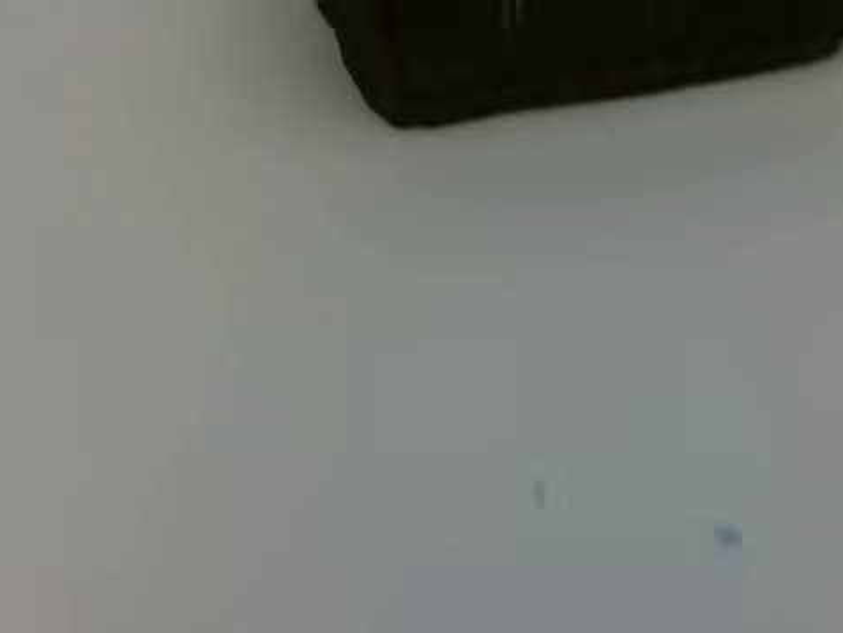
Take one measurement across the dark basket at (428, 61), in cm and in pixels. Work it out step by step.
Actual size ≈ 21.4 cm
Edge pixels: (345, 62), (801, 62)
Apparent size = 801 − 345 = 456 px
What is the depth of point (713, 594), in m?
0.387
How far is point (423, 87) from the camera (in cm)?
46.8
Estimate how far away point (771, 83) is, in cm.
52.5
